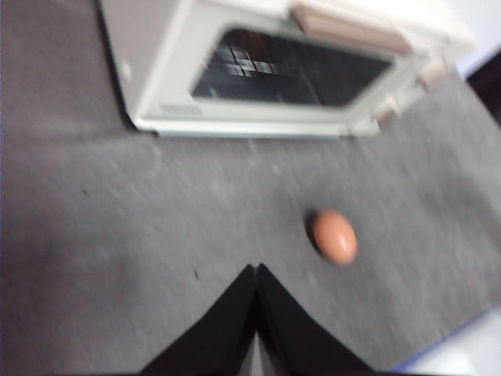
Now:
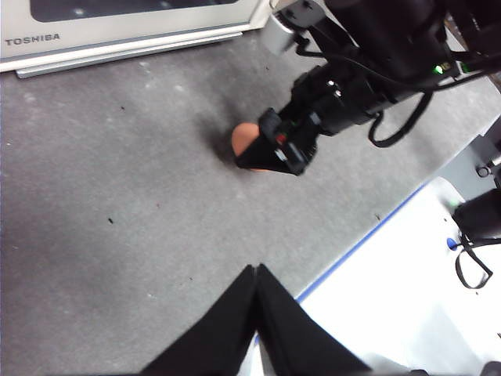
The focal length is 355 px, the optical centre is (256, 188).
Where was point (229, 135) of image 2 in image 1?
[312, 219]
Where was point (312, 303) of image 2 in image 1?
out of view
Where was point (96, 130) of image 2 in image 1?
[203, 191]
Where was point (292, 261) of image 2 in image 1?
hidden
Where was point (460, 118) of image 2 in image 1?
out of view
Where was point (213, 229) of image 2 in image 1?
hidden
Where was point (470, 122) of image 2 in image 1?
out of view
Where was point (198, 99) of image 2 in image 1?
[289, 181]
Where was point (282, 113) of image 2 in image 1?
moved
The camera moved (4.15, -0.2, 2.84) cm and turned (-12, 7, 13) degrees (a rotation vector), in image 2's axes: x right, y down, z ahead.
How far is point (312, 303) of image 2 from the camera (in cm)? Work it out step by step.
Same point in image 1: out of view, so can't triangulate
Depth ≈ 36.0 cm
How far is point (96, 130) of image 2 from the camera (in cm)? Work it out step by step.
Same point in image 1: (203, 191)
Lens distortion: small
Without the rotation = (203, 191) rotated by (12, -7, -13) degrees = (150, 133)
Disparity in x = 150 − 96 = 54 px
Pixels from centre = 150 − 256 = -106 px
Depth = (focal length × move right − pixels from centre × move ahead) / disparity = (355 × 4.15 − (-106) × 2.84) / 54 = (1473.25 − (-301.04)) / 54 = 1774.29 / 54 = 32.9 cm
